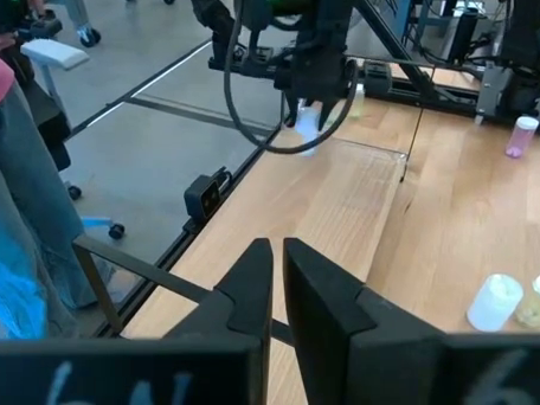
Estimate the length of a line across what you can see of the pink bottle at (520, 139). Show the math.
Physical size ≈ 6.7 cm
Edges: (513, 157), (530, 116)
Apparent size = √((530 - 513)² + (157 - 116)²) = 44 px
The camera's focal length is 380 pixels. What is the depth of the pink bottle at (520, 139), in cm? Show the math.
Distance = focal length · physical size / apparent size = 380 · 6.7 / 44 = 57.9 cm
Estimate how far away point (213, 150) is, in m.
2.170
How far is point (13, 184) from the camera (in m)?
0.930
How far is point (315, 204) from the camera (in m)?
0.494
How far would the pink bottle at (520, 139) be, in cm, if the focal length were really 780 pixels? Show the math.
Distance = focal length · physical size / apparent size = 780 · 6.7 / 44 = 118.8 cm
